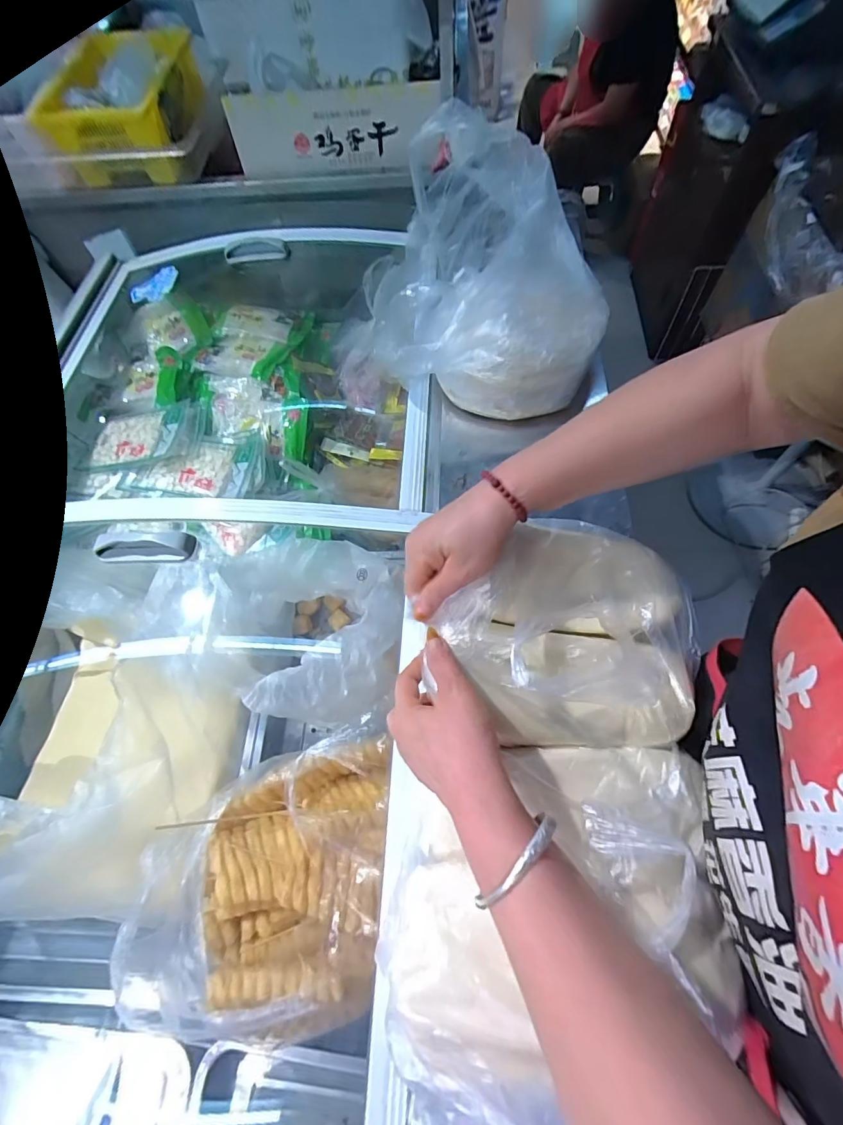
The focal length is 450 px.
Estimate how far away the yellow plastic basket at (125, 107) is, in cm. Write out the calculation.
Opposite edges: (28, 107), (203, 107)
Actual span ≈ 30.6 cm
Apparent span = 203 − 28 = 175 px
Depth = focal length × actual span / apparent span = 450 × 30.6 / 175 = 78.7 cm
